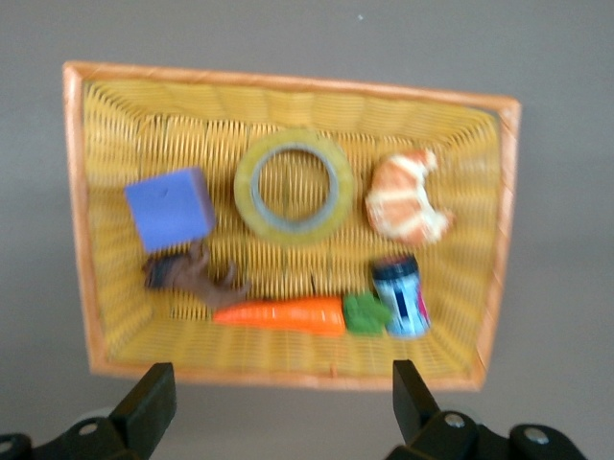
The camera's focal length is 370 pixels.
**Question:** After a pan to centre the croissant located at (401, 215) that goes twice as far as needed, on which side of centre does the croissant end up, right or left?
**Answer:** left

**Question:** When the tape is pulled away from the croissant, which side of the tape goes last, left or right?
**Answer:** right

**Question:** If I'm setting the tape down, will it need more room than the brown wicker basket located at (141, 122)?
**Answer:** no

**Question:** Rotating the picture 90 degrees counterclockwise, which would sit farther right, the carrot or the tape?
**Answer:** the carrot

